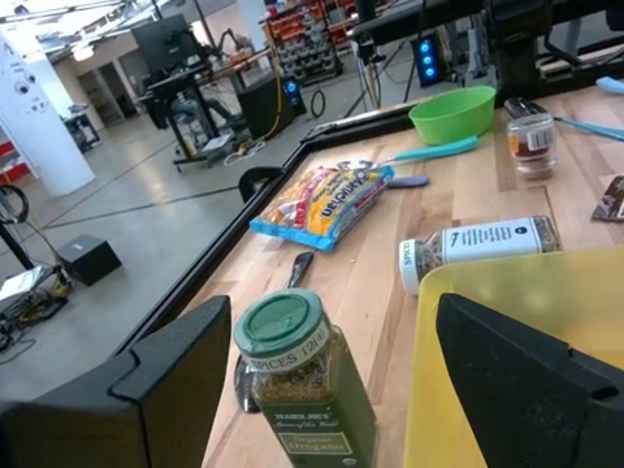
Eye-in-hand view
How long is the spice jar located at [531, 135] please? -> 6.4 centimetres
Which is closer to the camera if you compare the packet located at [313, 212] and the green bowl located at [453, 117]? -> The packet
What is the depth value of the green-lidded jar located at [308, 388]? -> 19.9 centimetres
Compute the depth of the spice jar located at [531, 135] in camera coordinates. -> 40.7 centimetres
